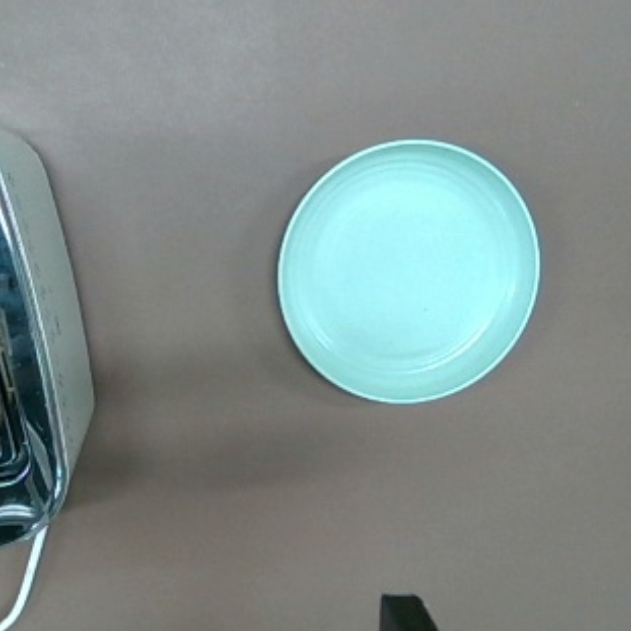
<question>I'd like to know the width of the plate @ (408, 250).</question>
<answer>19.8 centimeters</answer>
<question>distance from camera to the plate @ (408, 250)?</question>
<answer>60.2 centimeters</answer>
